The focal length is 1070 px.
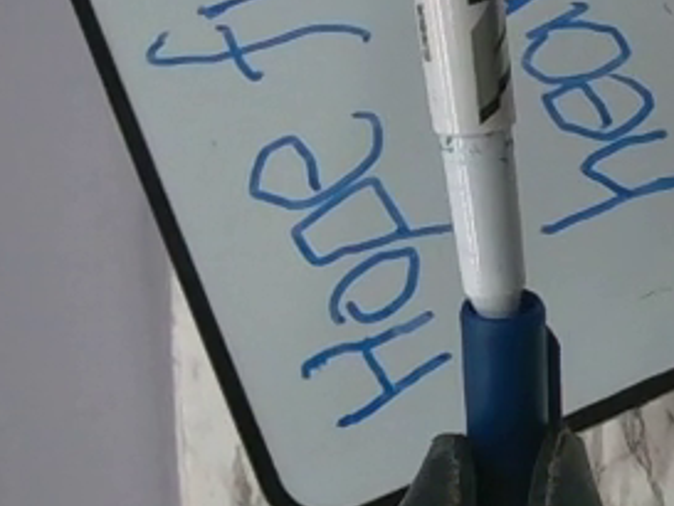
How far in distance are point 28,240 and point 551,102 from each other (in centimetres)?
46.6

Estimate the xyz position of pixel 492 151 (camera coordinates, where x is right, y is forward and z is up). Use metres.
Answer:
(0.018, 0.124, 0.012)

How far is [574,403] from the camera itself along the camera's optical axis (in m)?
0.299

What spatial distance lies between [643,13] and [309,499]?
0.192 metres

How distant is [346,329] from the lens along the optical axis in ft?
1.028

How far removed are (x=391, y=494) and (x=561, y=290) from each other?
7.9 centimetres

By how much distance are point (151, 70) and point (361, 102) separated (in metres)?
0.065

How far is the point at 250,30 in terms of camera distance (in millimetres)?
357

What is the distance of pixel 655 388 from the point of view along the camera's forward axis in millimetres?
299

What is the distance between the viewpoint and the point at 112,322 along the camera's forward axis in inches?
29.75

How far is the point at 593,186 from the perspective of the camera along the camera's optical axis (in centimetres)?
32.6

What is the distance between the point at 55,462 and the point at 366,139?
466mm

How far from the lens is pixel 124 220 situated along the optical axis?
0.763m

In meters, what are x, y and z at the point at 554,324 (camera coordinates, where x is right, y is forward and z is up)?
(0.064, 0.309, -0.021)

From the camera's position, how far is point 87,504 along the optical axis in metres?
0.739

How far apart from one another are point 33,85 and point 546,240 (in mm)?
494

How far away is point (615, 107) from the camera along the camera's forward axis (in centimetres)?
33.7

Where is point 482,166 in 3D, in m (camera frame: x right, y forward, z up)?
(0.017, 0.125, 0.010)
